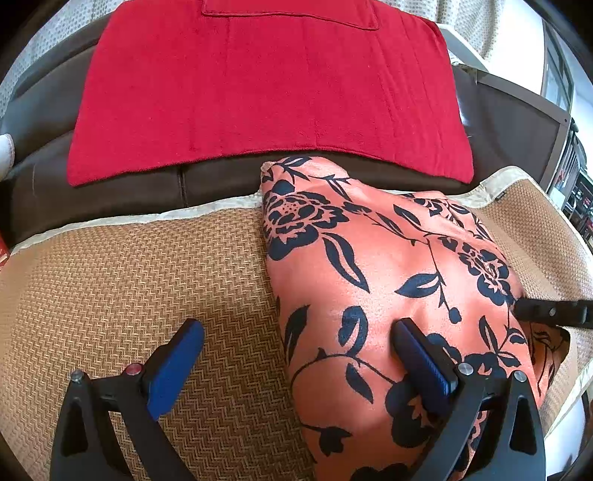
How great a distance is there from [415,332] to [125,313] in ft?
0.716

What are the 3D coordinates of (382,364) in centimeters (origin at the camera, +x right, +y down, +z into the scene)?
(3.9, 5.5, 8.7)

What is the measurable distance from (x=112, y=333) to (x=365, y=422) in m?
0.199

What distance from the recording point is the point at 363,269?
0.117 m

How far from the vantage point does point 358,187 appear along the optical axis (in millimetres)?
208

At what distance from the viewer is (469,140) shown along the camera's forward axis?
17.06 inches

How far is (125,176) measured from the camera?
0.878 feet

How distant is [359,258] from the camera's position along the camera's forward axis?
4.79 inches

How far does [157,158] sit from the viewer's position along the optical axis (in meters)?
0.275

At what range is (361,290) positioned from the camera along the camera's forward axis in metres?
0.109

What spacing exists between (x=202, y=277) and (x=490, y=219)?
0.586 m

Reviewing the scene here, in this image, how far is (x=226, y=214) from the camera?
10.67 inches

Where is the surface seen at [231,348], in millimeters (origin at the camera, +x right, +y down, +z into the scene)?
(-46, 75, 145)

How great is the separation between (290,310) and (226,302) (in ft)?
0.272

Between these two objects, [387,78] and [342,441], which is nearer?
[342,441]

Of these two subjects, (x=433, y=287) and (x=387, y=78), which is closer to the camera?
(x=433, y=287)

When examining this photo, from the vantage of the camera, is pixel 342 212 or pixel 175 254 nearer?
pixel 342 212
